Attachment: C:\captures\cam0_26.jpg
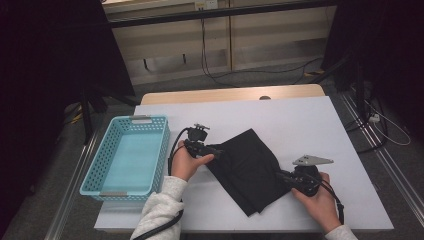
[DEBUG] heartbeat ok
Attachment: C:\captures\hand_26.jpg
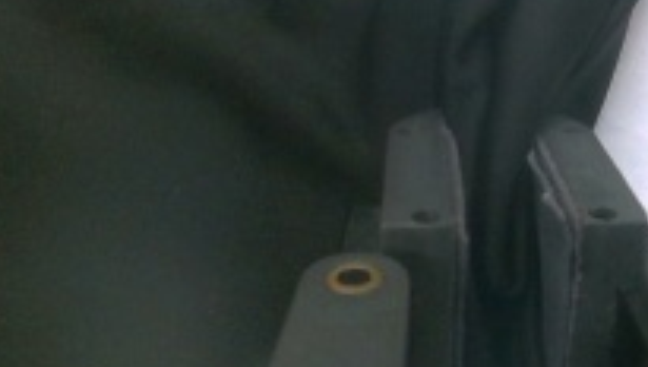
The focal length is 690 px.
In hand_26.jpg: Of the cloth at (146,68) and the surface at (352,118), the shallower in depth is the surface at (352,118).
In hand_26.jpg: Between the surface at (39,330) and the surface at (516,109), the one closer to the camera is the surface at (516,109).
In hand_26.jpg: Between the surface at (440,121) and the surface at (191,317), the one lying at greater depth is the surface at (191,317).
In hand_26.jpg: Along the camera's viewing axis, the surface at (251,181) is fifteen centimetres out.
